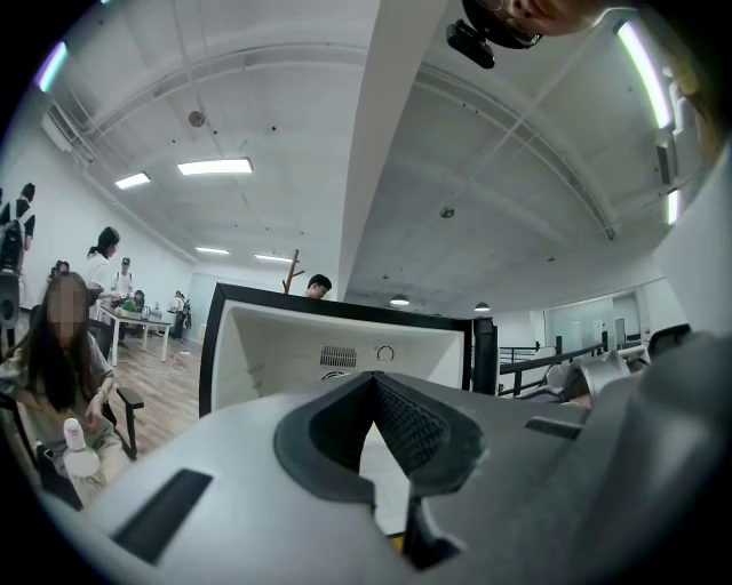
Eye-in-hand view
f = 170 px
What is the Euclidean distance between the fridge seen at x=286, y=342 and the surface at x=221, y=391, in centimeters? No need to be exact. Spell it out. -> Twenty centimetres.
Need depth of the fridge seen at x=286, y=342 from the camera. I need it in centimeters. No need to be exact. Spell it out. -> Thirty-seven centimetres.
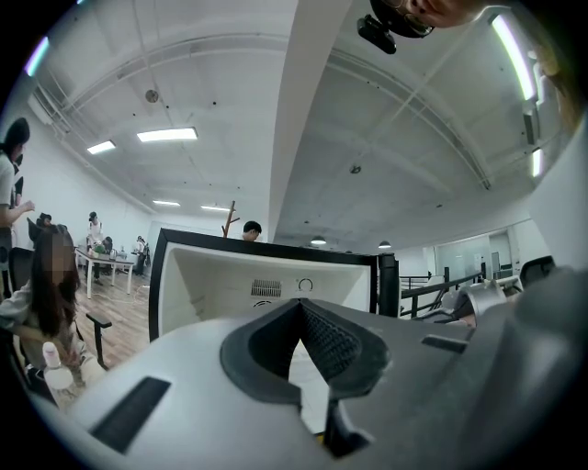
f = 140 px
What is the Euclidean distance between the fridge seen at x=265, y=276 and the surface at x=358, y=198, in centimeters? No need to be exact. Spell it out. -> Four hundred nineteen centimetres.
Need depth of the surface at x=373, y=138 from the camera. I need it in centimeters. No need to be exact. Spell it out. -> Two hundred three centimetres.
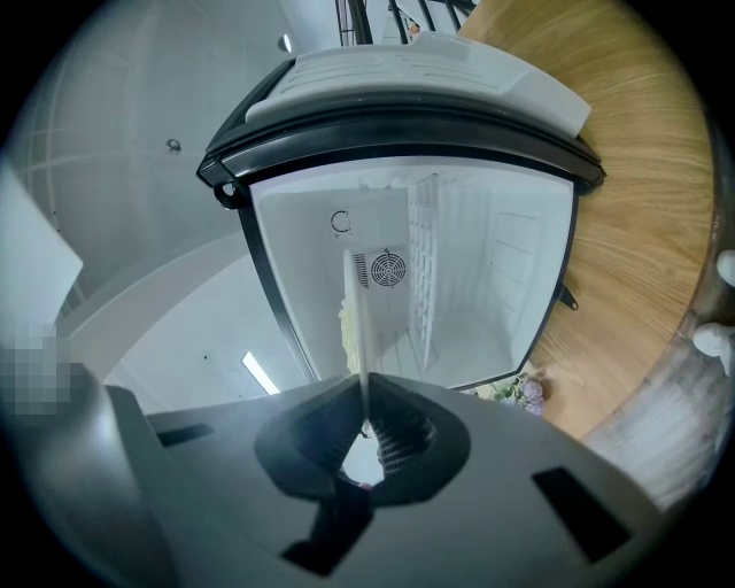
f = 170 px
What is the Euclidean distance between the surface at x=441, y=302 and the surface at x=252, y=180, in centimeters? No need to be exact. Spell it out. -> Forty-four centimetres.
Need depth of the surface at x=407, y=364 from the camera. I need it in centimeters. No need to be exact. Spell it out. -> Thirty-six centimetres.
